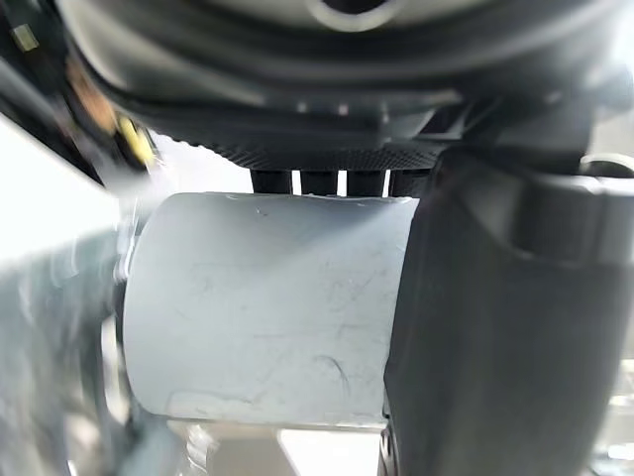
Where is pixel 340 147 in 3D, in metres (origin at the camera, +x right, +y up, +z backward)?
(0.002, 0.022, -0.062)

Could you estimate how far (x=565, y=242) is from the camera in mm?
42

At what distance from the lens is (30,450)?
0.329 ft

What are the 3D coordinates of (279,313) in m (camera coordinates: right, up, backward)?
(-0.012, -0.015, -0.073)

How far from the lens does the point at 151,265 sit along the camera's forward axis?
80mm

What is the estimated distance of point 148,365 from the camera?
7.6 cm

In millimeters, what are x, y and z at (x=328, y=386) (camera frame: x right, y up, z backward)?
(0, -32, -71)

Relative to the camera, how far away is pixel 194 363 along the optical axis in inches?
2.93

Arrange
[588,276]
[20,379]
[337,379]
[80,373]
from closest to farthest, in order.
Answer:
[588,276] < [337,379] < [20,379] < [80,373]

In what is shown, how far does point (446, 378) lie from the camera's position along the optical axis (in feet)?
0.178

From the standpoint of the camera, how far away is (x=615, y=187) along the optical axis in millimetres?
39

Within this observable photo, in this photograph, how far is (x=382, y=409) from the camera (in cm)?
7.0

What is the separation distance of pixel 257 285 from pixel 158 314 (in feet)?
0.087

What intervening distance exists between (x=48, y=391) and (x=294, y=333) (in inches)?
5.07

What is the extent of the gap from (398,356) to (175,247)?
0.064 m

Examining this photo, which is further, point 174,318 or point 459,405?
point 174,318

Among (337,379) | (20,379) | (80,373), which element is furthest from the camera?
(80,373)

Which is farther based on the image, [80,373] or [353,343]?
[80,373]

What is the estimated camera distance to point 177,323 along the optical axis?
7.5cm

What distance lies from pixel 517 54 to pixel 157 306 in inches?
3.46

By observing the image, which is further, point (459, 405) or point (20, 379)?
point (20, 379)

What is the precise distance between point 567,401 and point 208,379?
0.239 feet

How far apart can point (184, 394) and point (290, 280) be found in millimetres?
40
